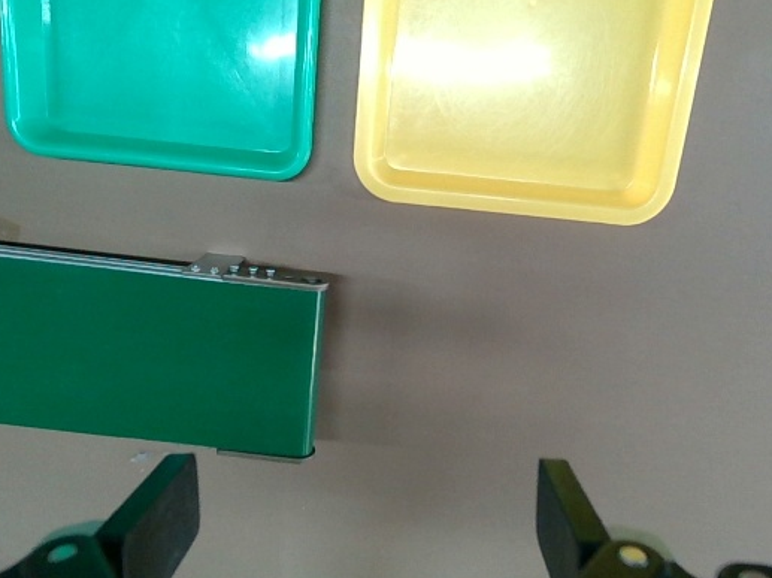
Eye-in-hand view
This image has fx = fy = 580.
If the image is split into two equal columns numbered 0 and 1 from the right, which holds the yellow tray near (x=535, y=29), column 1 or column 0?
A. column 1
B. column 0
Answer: B. column 0
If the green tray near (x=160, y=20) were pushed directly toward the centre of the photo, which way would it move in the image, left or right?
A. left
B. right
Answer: B. right
